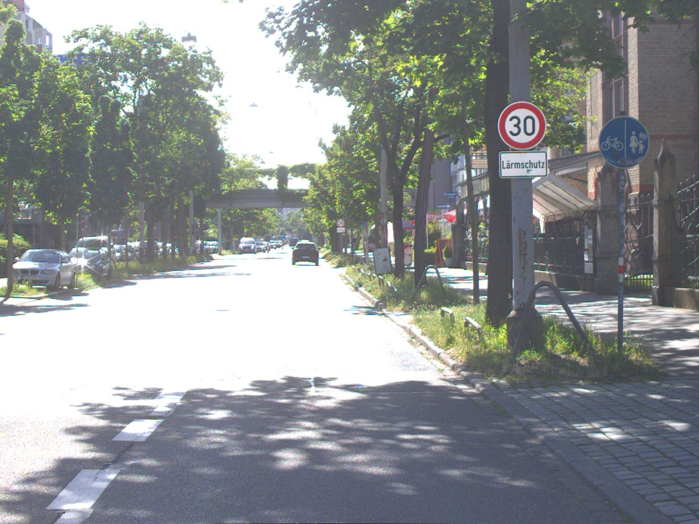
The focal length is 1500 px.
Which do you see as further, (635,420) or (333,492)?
(635,420)

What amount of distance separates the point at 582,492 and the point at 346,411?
469cm

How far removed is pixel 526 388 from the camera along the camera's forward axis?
15450 mm

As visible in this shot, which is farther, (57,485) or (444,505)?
(57,485)

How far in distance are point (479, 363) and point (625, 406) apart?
4893 mm

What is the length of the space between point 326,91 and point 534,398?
3217cm

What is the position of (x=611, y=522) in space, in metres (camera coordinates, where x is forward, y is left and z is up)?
(8.38, -1.46, -1.45)

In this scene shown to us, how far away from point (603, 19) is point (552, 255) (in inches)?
979

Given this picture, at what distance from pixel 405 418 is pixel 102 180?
45.7 m

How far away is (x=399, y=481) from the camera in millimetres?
9701

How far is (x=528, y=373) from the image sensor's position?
16635 millimetres

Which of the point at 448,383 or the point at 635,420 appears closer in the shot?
the point at 635,420

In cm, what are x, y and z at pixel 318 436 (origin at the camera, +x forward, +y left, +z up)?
(1194, 25, -139)

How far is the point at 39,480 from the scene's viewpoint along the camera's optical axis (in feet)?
32.0

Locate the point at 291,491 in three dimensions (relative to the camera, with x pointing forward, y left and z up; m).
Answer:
(9.22, 0.36, -1.41)

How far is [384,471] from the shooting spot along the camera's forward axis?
1008 cm

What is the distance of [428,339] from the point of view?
2370cm

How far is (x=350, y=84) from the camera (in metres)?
46.9

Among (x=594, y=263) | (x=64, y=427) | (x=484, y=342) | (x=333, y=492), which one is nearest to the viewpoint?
(x=333, y=492)

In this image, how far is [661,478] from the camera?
947 cm

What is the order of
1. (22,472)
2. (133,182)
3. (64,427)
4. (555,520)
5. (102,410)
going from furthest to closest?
(133,182) → (102,410) → (64,427) → (22,472) → (555,520)

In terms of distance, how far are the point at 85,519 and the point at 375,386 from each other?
785cm

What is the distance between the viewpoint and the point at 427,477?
9.83 metres
